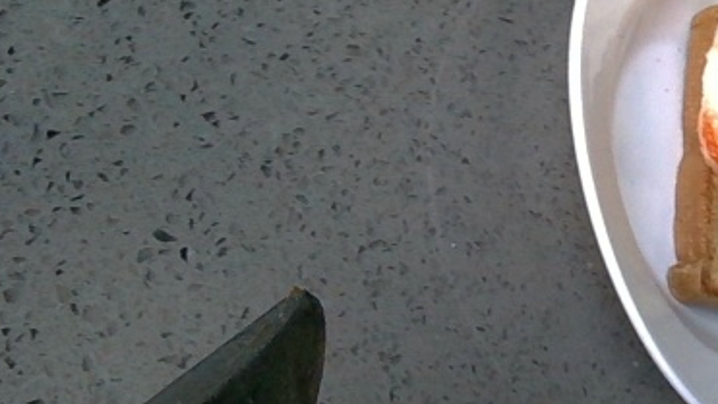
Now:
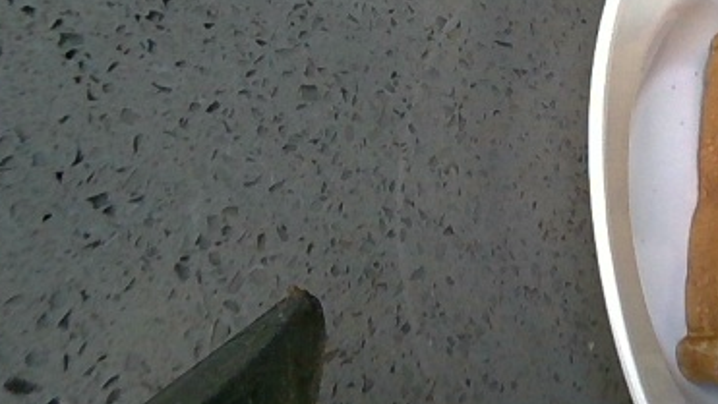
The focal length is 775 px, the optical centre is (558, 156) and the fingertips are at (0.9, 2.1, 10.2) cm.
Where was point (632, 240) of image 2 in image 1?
[617, 178]
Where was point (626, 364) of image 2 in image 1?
[612, 271]
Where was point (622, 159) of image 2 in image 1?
[604, 111]
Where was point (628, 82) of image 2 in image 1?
[607, 48]
